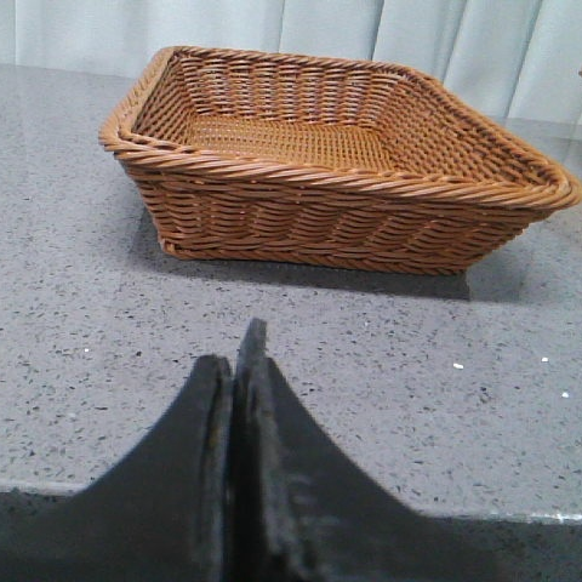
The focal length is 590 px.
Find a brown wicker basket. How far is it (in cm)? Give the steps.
Location: (337, 207)
Endpoints: (105, 148), (574, 176)
Size in the image = sqrt((574 - 105)^2 + (176 - 148)^2) = 470 px
Actual size: about 23.3 cm
Distance from the camera = focal length * actual size / size in the image = 590 * 23.3 / 470 = 29.2 cm
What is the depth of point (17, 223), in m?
0.340
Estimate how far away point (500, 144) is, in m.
0.367
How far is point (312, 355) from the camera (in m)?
0.255
